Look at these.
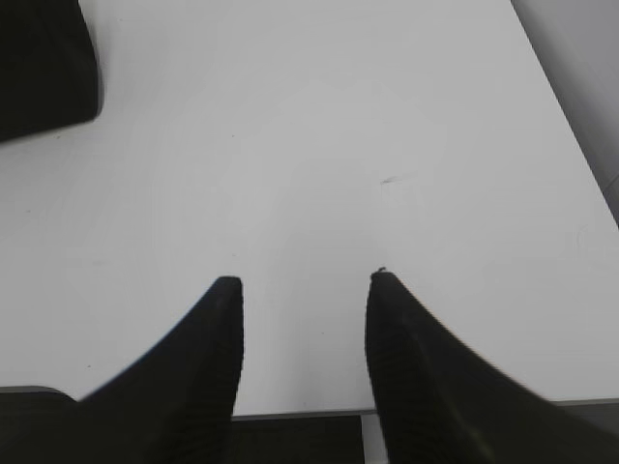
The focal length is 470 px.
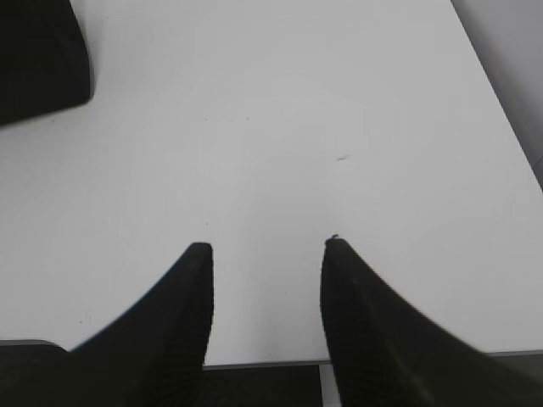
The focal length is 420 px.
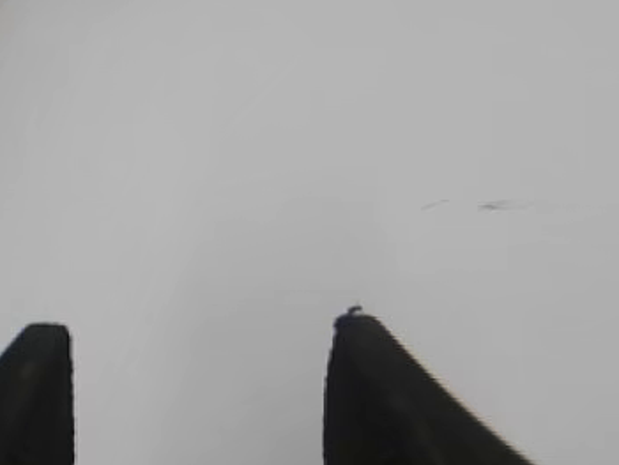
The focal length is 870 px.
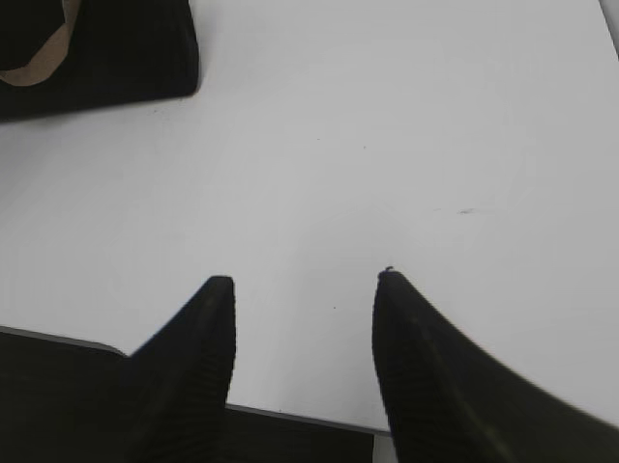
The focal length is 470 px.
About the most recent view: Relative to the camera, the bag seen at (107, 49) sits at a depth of 37.1 cm.
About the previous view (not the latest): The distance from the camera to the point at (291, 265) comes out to 36.2 cm.
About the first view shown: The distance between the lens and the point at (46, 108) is 39.1 cm.
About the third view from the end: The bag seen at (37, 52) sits 35.6 cm from the camera.
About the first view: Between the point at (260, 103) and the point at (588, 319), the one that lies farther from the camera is the point at (260, 103).
